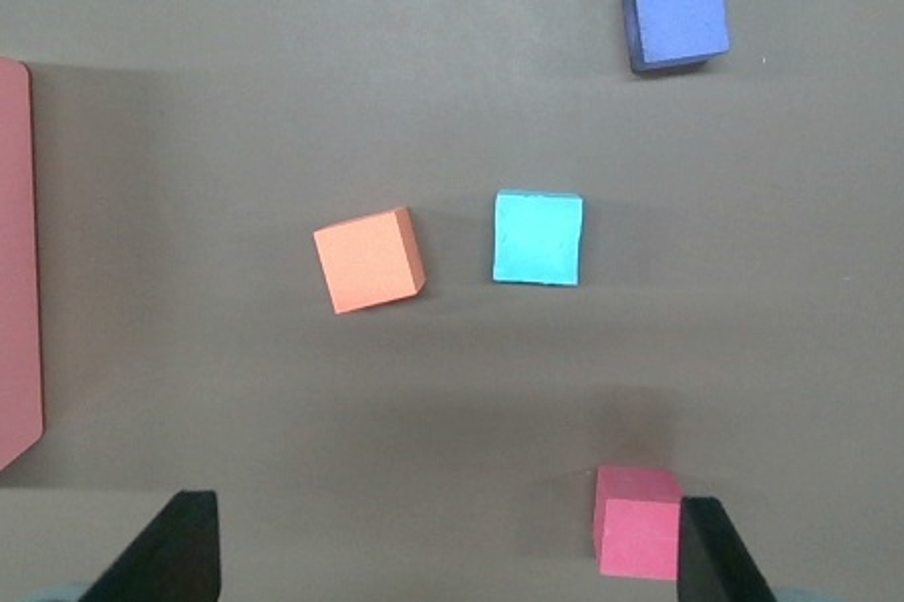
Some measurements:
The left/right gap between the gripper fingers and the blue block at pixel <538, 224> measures 3.5 centimetres right.
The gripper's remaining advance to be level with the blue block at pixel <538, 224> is 37.9 centimetres.
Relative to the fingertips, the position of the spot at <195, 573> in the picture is lower.
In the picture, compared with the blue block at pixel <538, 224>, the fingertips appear lower.
